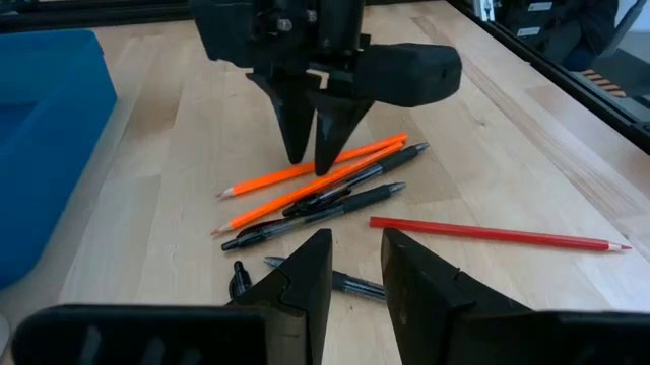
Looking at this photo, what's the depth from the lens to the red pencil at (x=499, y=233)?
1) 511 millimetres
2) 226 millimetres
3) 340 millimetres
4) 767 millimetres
2
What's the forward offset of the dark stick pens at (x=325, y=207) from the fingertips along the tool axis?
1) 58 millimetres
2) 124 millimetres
2
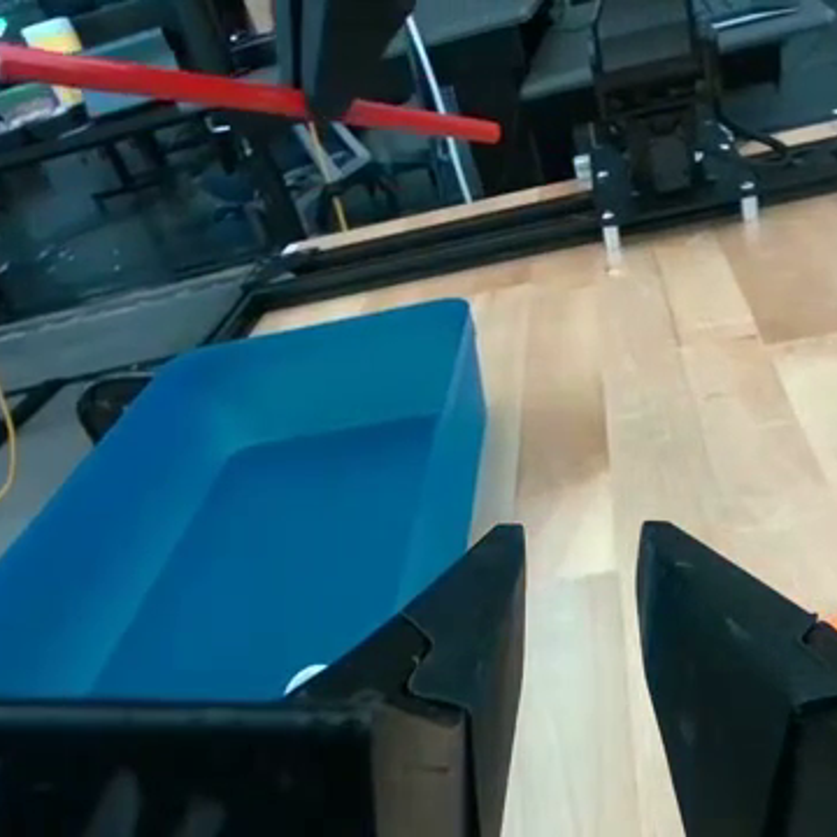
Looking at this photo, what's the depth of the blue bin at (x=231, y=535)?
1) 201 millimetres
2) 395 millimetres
2
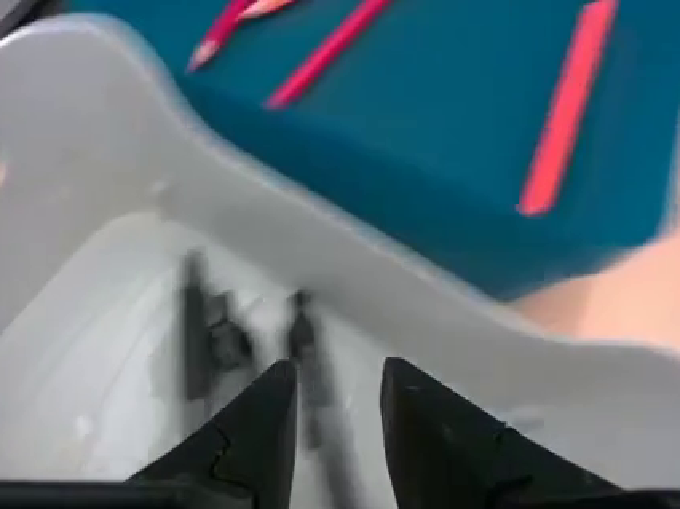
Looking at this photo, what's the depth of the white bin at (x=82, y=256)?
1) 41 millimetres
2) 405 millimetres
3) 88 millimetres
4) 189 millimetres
4
